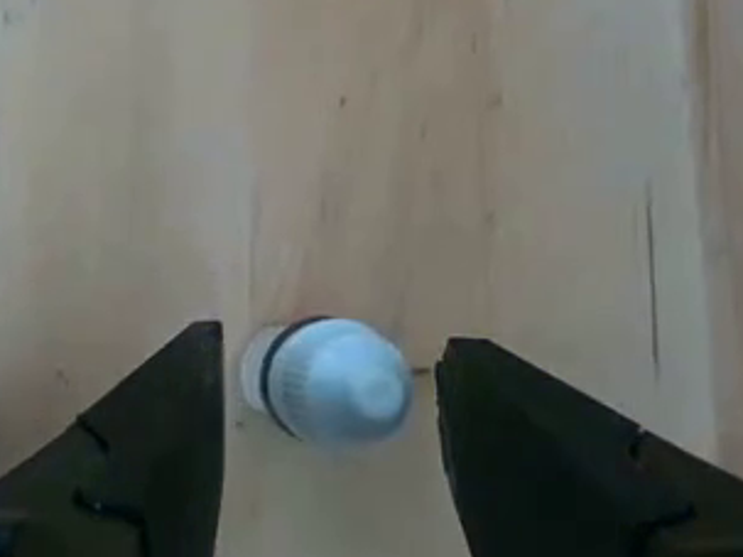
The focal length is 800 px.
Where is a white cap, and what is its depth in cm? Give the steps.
Pixel: (334, 379)
Endpoints: (321, 442), (332, 317)
Size in the image = √((332 - 321)² + (442 - 317)²) = 125 px
Physical size ≈ 1.7 cm
Distance from the camera = focal length × physical size / size in the image = 800 × 1.7 / 125 = 10.9 cm
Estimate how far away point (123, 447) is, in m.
0.069
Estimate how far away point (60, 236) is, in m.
0.135
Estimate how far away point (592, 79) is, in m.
0.156
